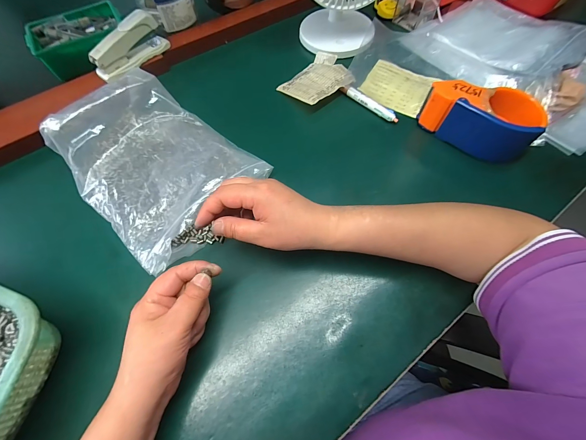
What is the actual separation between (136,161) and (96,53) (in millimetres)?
188

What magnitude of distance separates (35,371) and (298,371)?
0.235m

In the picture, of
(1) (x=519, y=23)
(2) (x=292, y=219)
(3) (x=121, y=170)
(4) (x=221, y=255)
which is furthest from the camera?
(1) (x=519, y=23)

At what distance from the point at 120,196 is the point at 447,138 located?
17.56 inches

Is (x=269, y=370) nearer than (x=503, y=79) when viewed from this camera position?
Yes

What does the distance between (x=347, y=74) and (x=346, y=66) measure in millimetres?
24

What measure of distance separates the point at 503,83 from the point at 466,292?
0.335 metres

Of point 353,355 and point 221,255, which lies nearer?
point 353,355

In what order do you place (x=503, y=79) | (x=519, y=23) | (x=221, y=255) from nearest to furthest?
1. (x=221, y=255)
2. (x=503, y=79)
3. (x=519, y=23)

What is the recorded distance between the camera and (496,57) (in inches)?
15.90

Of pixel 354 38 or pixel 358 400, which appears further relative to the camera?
pixel 354 38

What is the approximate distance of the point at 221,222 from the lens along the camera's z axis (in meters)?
0.257

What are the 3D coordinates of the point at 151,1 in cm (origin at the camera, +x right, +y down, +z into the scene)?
(-23.8, -36.6, 44.2)

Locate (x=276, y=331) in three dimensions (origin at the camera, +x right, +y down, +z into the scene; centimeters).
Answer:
(-1.7, 11.5, 27.3)

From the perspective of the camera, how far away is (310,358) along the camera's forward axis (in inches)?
10.28

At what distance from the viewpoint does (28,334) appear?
209 millimetres

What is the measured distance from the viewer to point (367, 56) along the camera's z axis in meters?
0.458

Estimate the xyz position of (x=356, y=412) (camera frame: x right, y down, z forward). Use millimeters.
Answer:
(58, 175, 240)

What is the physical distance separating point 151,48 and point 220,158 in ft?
0.845

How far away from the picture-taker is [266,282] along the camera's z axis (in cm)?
29.3

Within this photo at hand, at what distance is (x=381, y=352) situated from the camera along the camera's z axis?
263 millimetres

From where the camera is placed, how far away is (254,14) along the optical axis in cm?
53.3

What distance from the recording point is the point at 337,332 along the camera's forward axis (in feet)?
0.888
